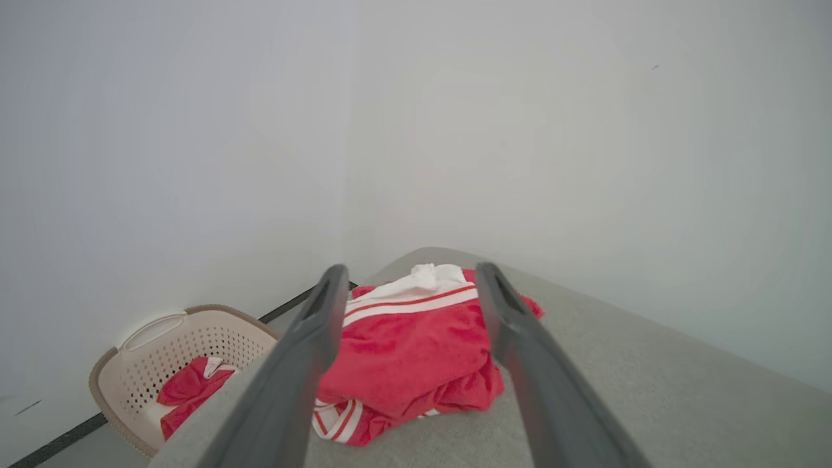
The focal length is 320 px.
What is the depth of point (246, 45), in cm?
53.1
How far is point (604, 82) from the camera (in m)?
0.48
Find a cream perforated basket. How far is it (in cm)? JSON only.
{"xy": [212, 330], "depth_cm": 66.5}
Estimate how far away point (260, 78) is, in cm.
57.1
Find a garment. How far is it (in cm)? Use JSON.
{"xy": [414, 371], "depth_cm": 22.6}
